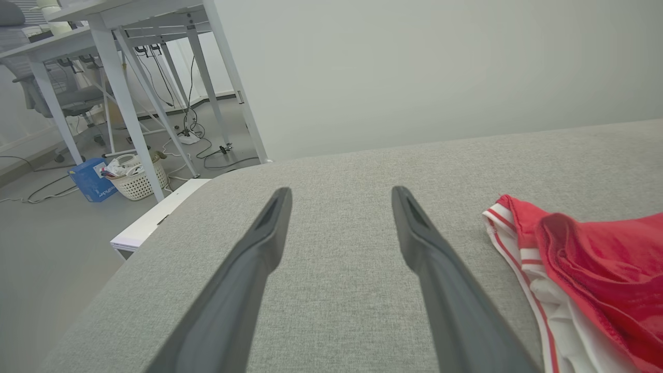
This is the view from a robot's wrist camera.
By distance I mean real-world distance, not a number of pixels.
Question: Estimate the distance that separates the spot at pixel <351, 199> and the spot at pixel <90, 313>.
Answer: 0.325 metres.

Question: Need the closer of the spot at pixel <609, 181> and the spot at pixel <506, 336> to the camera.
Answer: The spot at pixel <506, 336>.

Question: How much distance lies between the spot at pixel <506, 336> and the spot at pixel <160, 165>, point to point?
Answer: 1.588 metres.

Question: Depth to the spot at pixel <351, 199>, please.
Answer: 0.329 metres.

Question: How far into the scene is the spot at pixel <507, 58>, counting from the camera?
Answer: 0.544 metres.

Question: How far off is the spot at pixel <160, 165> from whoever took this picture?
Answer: 1.323 metres.

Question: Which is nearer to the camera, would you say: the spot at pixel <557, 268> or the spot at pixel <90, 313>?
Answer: The spot at pixel <557, 268>.

